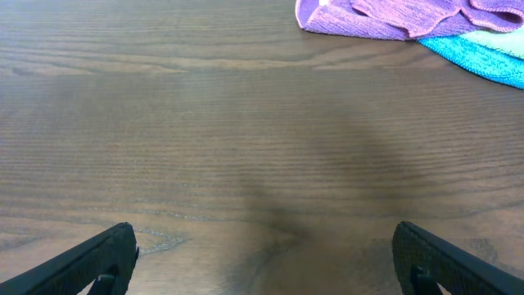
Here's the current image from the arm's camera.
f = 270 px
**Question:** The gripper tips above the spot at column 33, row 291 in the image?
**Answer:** Yes.

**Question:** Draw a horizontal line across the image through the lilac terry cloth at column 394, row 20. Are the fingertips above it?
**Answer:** No.

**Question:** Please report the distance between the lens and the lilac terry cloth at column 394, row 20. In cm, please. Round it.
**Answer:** 29 cm.

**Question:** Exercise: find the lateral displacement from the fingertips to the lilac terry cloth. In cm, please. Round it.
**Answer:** 15 cm right.

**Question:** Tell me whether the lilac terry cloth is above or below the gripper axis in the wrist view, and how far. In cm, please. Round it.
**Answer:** 8 cm up.

